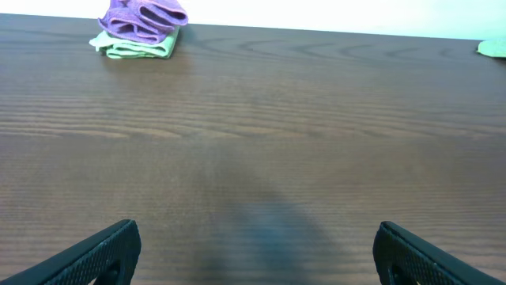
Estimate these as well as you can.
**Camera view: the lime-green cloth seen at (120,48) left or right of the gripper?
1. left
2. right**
1

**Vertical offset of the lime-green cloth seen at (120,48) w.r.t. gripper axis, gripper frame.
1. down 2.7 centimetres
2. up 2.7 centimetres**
2

